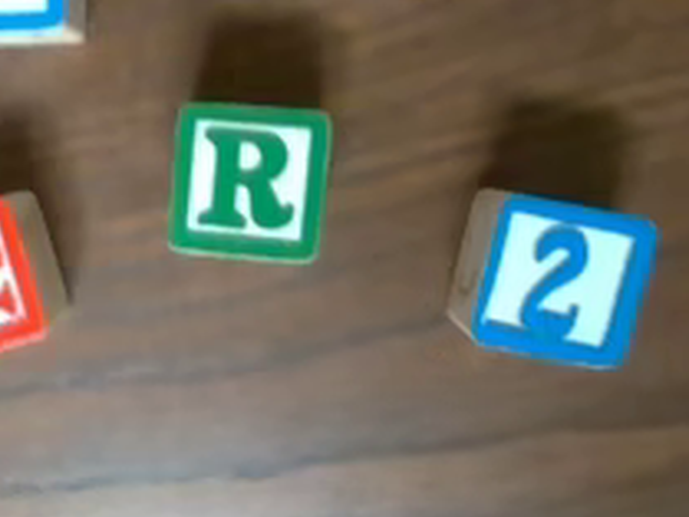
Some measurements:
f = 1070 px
Prompt: What's the straight distance from the point at column 522, row 238 over to the point at column 413, row 291 in inches? Leave out the unit.
Response: 1.5

Prompt: Compute the depth of the point at column 413, row 291 in camera coordinates. (in inches) Leave out the unit.
Response: 9.9

Prompt: Depth to the point at column 522, row 238, please. (in inches) Leave out the unit.
Response: 8.7

Prompt: Kindly provide the distance between the point at column 476, row 47 and the point at column 252, row 413. (in inches) Leave out the unit.
Response: 3.7

Prompt: Estimate depth: the point at column 476, row 47. (in inches) Leave out the unit.
Response: 9.7

